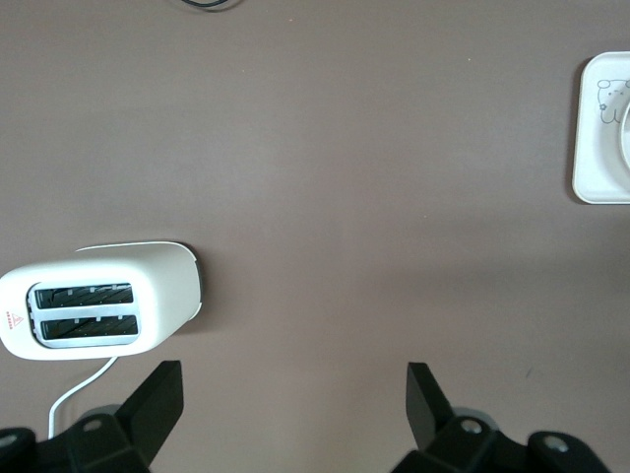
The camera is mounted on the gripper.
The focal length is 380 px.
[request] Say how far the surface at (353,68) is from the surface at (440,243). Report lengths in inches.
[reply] Straight line: 11.9 in.
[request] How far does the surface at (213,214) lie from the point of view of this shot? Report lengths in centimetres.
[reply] Roughly 61.4 cm.
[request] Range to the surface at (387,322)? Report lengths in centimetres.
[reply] Roughly 62.8 cm from the viewpoint.
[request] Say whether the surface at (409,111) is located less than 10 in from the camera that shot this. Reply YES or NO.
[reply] NO.
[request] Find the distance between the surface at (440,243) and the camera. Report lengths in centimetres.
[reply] Estimated at 60.8 cm.
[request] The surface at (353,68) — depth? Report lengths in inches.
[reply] Roughly 22.8 in.
